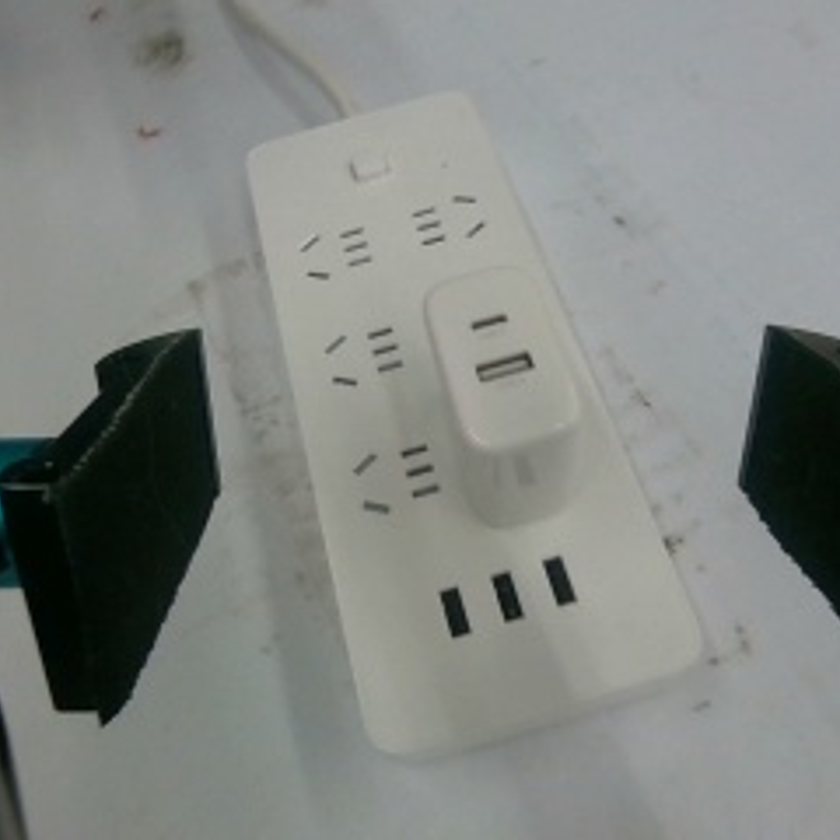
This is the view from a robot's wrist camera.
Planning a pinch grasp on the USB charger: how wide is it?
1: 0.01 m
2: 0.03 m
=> 2
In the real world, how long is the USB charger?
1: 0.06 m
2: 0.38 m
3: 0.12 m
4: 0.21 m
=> 1
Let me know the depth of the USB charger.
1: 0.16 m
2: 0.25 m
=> 1
